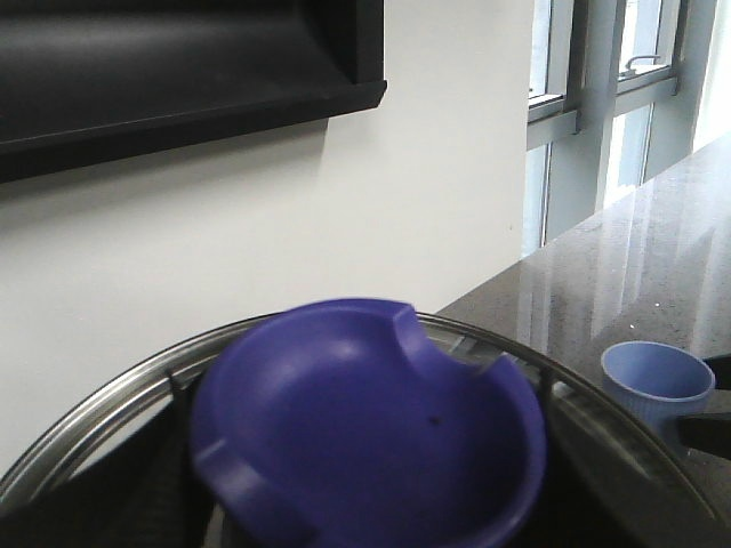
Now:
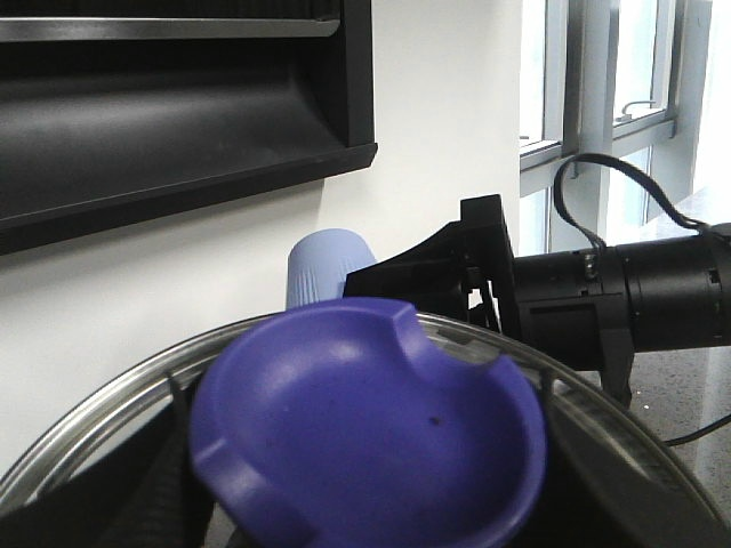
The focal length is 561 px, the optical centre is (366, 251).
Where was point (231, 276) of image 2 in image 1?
[230, 221]
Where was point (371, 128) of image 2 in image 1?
[381, 64]
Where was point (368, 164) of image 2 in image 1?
[376, 104]
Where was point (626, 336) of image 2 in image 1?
moved
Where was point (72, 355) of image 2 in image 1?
[63, 299]
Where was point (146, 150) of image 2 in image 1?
[139, 77]
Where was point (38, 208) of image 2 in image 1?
[21, 135]
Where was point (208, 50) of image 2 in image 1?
out of view
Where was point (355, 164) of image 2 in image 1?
[363, 103]
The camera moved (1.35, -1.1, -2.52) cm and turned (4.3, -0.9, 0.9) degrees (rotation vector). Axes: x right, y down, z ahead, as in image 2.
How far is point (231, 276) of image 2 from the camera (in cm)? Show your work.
In image 1: (230, 221)
Lens distortion: small
Without the rotation = (230, 221) rotated by (-4.3, 0.9, -0.9) degrees = (239, 265)
Parallax in y = 265 − 276 = -11 px
Pixels from centre = 265 − 251 = 14 px
Depth = (focal length × move down − pixels from centre × move ahead) / parallax = (561 × (-1.1) − 14 × (-2.52)) / (-11) = (-617.1 − (-35.28)) / (-11) = -581.82 / (-11) = 52.9 cm
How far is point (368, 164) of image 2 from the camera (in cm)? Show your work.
In image 1: (376, 104)
Lens distortion: small
Without the rotation = (376, 104) rotated by (-4.3, 0.9, -0.9) degrees = (383, 148)
Parallax in y = 148 − 164 = -16 px
Pixels from centre = 148 − 251 = -103 px
Depth = (focal length × move down − pixels from centre × move ahead) / parallax = (561 × (-1.1) − (-103) × (-2.52)) / (-16) = (-617.1 − 259.56) / (-16) = -876.66 / (-16) = 54.8 cm
